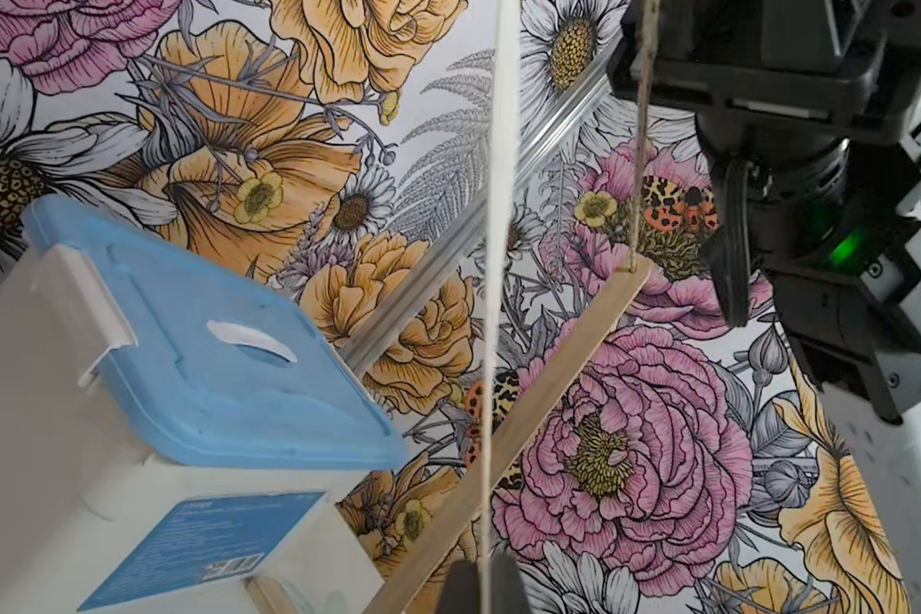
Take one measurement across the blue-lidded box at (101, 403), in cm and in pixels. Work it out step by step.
Real size ~ 28.3 cm
Opposite edges: (10, 275), (226, 578)
Size in pixels = sqrt((226 - 10)**2 + (578 - 275)**2) = 372 px
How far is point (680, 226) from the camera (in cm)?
88.8
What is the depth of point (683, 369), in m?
0.826
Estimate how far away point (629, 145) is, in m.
0.955
